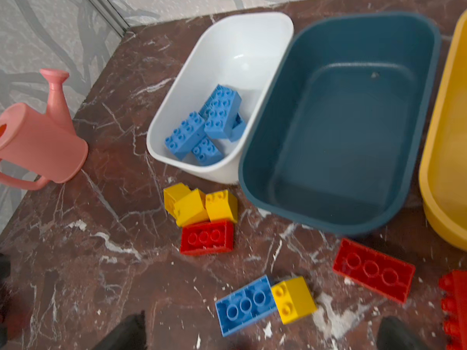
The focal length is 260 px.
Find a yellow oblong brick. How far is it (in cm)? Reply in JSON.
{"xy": [291, 294], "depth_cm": 24.9}
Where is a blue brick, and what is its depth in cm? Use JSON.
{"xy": [188, 133], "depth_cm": 37.0}
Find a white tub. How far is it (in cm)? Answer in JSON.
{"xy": [237, 53], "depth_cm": 45.1}
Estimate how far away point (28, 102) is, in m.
0.598
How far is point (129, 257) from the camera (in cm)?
37.6
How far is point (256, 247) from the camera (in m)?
0.311
